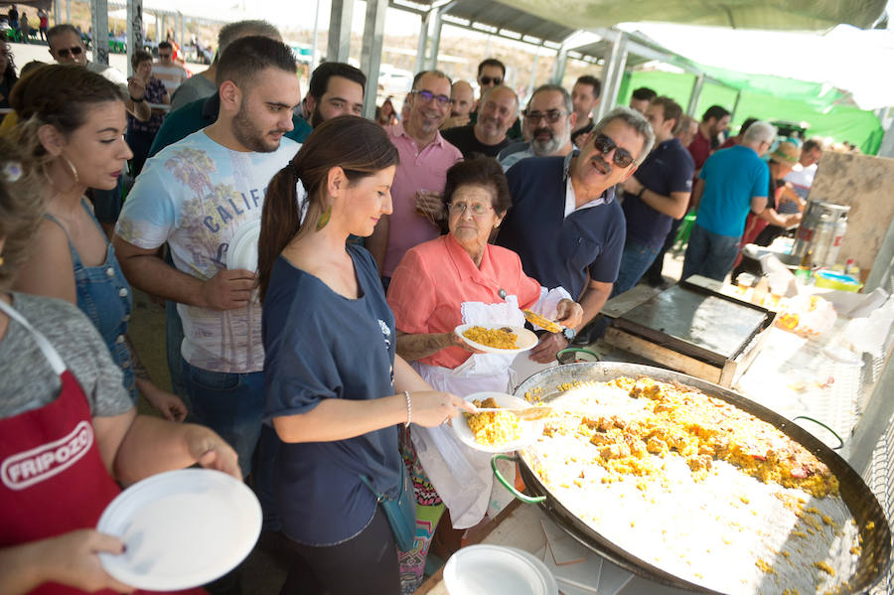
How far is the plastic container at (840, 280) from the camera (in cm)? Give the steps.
Opposite edges: (814, 278), (861, 284)
Physical size ≈ 36.1 cm
Size in pixels = √((861 - 814)² + (284 - 278)²) = 47 px
Focal length ≈ 540 px
Depth = focal length · physical size / size in pixels = 540 · 36.1 / 47 = 414.8 cm
